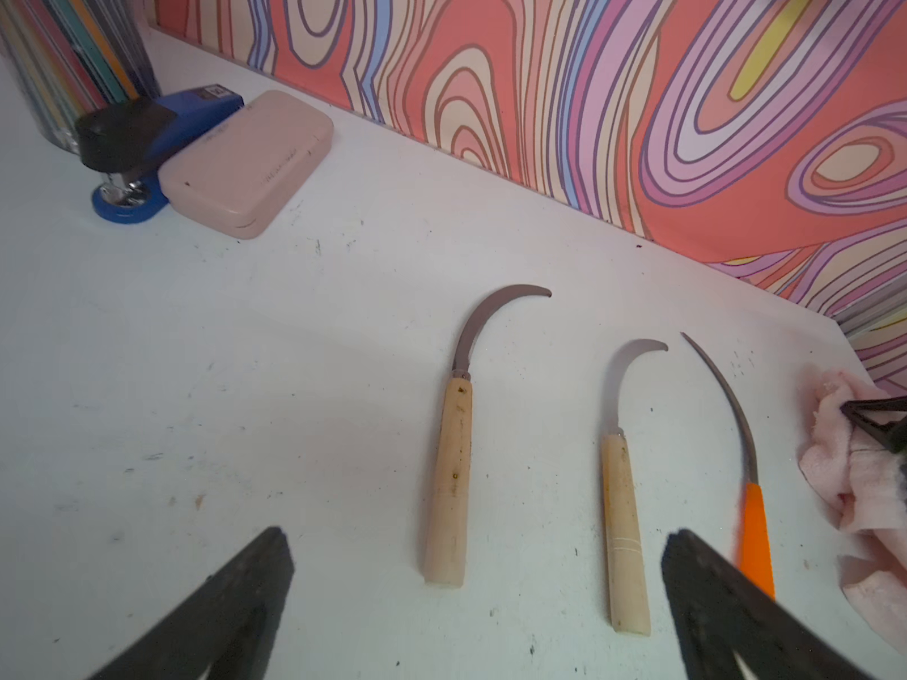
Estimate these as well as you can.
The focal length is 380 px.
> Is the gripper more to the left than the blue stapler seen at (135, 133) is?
No
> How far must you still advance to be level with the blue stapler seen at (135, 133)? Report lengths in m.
0.221 m forward.
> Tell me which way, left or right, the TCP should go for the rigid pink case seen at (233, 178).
It's left for the rigid pink case seen at (233, 178).
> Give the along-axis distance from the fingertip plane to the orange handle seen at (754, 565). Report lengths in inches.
Close to 5.3 in.
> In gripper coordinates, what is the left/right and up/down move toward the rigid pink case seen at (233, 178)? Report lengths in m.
To line the gripper up with the rigid pink case seen at (233, 178) in its own frame, it should move 0.185 m left and 0.056 m up.
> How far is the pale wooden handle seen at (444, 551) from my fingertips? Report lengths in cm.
I estimate 15.2 cm.
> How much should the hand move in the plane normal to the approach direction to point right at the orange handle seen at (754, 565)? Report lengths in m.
The in-plane displacement from the gripper axis to the orange handle seen at (754, 565) amounts to 0.231 m right and 0.210 m down.
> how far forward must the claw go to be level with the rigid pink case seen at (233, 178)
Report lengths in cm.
I'd say 25.2 cm.
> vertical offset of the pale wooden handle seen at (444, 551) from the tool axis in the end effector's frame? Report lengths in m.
For the arm to point straight at the pale wooden handle seen at (444, 551), its up/down shift in the gripper frame is 0.124 m down.
